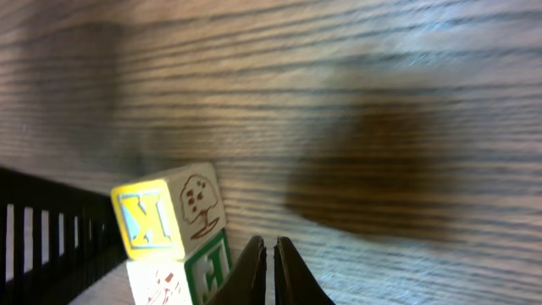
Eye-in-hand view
Which direction along each gripper axis, and how far, to get the fingertips on the red drawing at pixel (x=198, y=194), in cm? No need to be exact. Say it as you would aloud.

Three centimetres to the left; one centimetre up; two centimetres forward.

